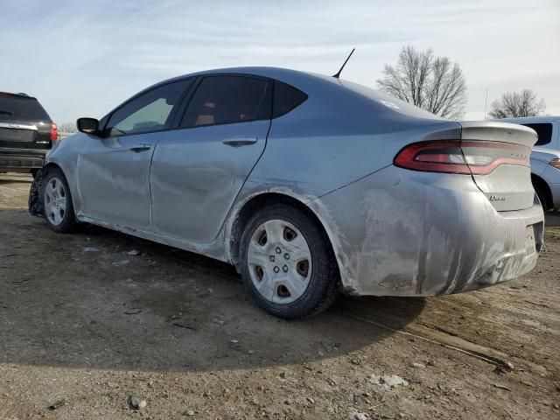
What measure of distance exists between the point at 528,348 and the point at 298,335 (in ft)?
4.27

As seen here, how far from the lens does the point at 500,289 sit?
12.2ft

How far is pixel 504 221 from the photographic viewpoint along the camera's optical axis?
244cm

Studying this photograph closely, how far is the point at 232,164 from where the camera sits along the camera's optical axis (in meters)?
3.02

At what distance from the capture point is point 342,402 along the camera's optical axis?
204 cm

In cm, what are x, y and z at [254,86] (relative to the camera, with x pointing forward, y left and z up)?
(322, 18, 86)

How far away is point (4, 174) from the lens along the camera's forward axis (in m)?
11.6

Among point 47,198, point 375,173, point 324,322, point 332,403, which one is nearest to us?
point 332,403

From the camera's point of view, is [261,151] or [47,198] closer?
[261,151]

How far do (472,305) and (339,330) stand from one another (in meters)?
1.13

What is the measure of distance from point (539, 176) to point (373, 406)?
661cm

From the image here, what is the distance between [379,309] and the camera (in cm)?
315

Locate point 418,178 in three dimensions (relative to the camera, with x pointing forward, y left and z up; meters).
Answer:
(2.30, -0.69, 0.15)

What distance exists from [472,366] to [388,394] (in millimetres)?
584

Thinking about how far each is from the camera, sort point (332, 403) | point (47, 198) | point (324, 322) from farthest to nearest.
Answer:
point (47, 198), point (324, 322), point (332, 403)

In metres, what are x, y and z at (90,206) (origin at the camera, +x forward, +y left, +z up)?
(4.37, 1.78, 0.03)

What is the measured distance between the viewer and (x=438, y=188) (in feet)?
7.48

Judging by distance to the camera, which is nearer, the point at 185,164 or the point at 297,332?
the point at 297,332

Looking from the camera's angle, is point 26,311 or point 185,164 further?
point 185,164

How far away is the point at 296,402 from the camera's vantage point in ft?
6.63

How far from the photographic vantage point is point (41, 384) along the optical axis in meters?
2.05

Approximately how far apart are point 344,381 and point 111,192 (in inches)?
108

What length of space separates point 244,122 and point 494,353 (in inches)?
80.8
